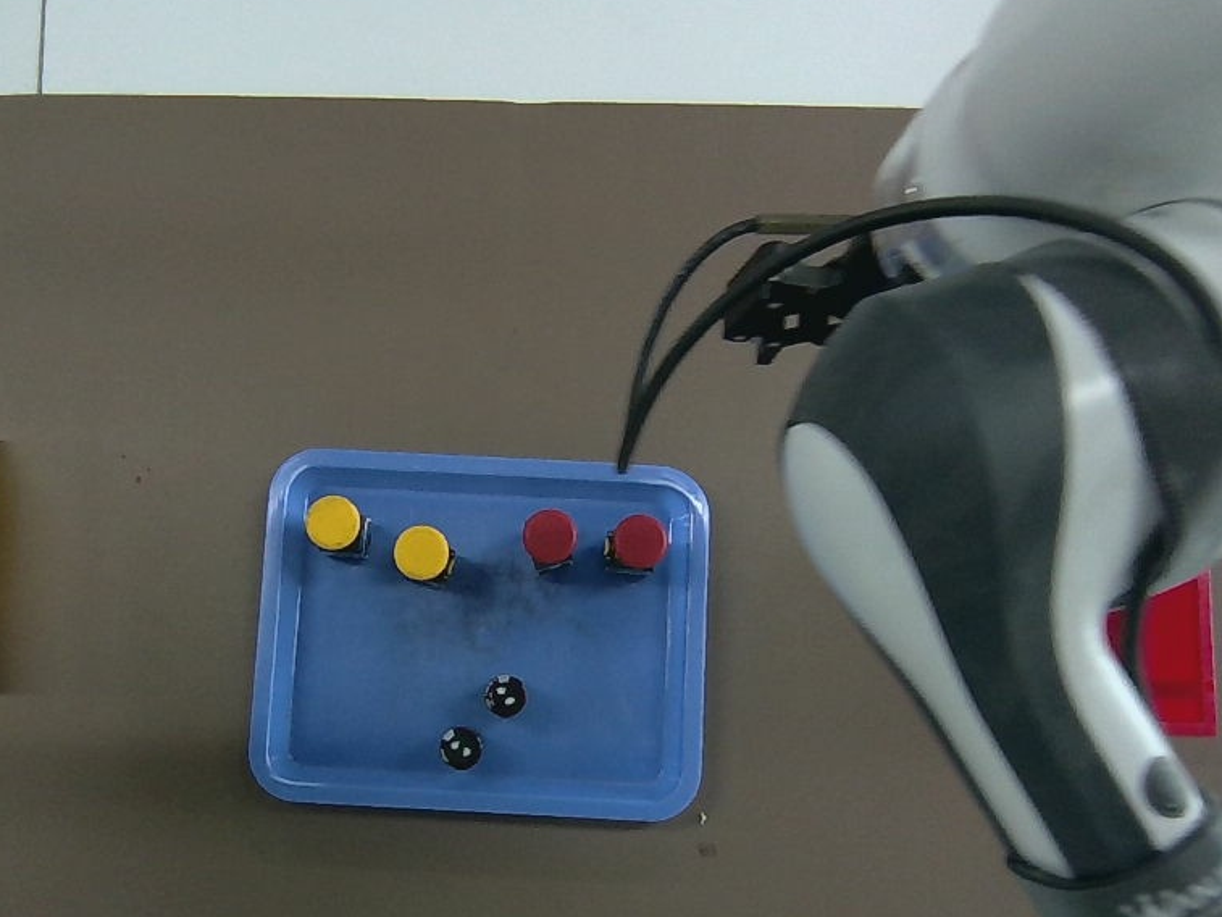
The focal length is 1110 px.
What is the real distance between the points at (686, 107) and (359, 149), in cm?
26.7
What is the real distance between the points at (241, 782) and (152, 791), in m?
0.068
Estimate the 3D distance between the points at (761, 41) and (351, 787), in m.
0.686
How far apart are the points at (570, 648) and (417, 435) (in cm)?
20.6
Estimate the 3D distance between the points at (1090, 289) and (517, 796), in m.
0.596
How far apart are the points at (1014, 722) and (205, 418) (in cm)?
71.9
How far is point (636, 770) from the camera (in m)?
0.840
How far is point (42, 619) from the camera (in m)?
0.847
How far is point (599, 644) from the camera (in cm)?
84.6
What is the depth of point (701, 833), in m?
0.836
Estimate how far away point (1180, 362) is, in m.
0.269
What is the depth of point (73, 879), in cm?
82.9
